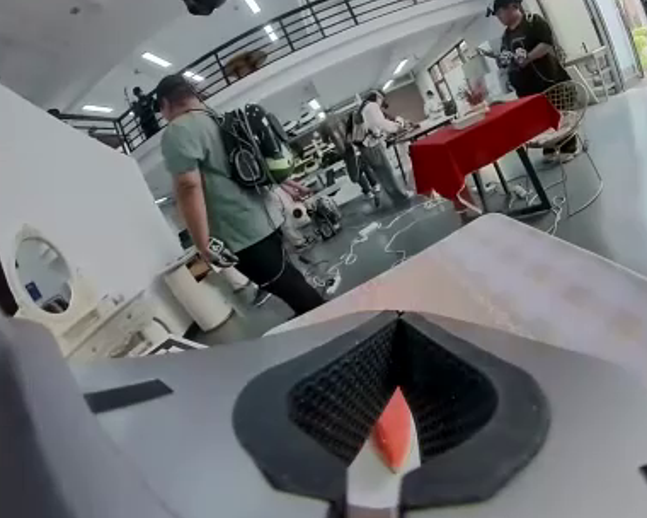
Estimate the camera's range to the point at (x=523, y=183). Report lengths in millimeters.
1609 mm

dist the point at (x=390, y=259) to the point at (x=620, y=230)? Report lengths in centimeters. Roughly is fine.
154 cm

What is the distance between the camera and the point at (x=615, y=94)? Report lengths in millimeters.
1549 mm

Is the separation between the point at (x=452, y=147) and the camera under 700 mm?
nope

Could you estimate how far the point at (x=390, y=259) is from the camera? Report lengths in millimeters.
1998 mm

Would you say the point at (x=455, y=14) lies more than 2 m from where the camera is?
yep

